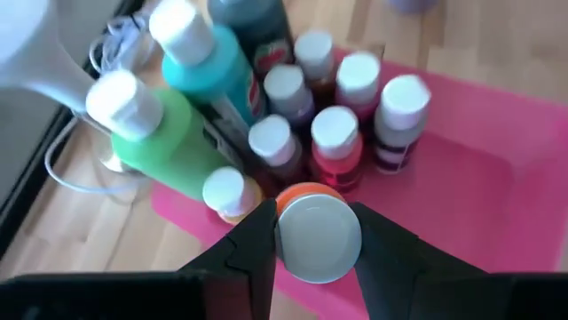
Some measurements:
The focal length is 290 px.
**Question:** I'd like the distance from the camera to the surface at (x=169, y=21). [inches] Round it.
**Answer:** 6 inches

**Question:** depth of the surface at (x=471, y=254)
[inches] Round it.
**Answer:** 9 inches

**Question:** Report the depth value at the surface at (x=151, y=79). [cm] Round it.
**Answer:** 37 centimetres

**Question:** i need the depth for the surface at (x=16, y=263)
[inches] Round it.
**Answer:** 12 inches

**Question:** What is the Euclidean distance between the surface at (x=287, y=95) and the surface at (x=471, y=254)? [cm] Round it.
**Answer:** 19 centimetres

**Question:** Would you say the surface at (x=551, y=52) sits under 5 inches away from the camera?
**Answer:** No

